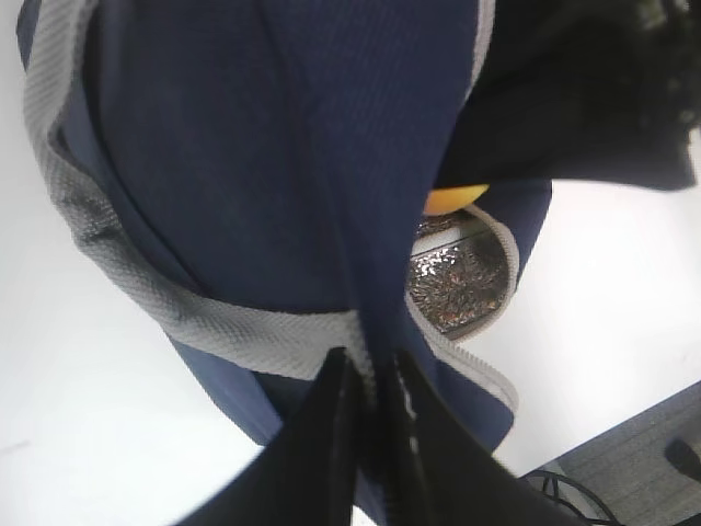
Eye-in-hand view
Q: please estimate depth for pixel column 405, row 377
I need it in cm.
A: 10.0
Q: distance camera pixel column 685, row 302
I need it in cm.
A: 38.6
Q: distance from camera to pixel column 363, row 281? I need it in cm.
A: 11.4
Q: How far off is pixel column 77, row 464 from whoever took this picture? I need it in cm.
A: 28.8
Q: Taking 17 cm as the threshold, is pixel column 632, row 356 beyond it from the camera?
A: Yes.
